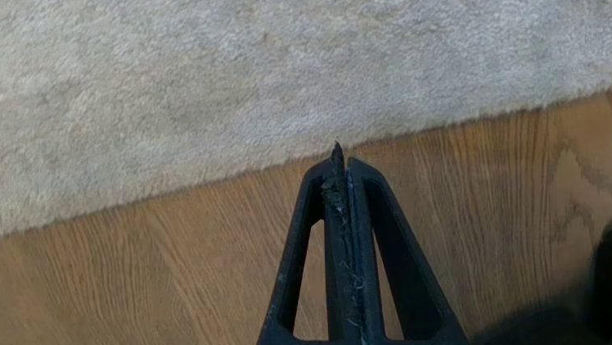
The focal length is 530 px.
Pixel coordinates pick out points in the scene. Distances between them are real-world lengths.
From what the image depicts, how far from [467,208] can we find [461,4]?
7.57 inches

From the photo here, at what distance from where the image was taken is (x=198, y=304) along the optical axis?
53.1 centimetres

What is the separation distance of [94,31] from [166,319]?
0.29 m

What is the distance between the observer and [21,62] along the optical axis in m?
0.42

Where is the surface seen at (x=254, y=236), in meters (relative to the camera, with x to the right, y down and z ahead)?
(-0.050, 0.061, 0.505)

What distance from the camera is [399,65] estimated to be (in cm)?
44.6

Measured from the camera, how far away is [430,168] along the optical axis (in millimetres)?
496

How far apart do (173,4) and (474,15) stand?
236 mm

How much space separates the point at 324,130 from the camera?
0.46 meters

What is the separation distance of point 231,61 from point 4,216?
252 mm

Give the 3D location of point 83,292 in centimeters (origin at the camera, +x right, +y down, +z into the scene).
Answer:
(-22.2, 11.9, 51.7)

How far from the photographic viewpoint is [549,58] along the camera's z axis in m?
0.44

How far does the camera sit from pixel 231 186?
0.48 metres

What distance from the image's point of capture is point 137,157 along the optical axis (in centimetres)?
45.9

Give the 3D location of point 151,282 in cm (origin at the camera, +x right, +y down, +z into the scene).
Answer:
(-15.3, 10.8, 51.7)

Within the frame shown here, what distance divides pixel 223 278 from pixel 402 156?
20.9 cm

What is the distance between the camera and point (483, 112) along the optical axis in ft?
1.50

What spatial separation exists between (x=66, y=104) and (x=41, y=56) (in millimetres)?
41
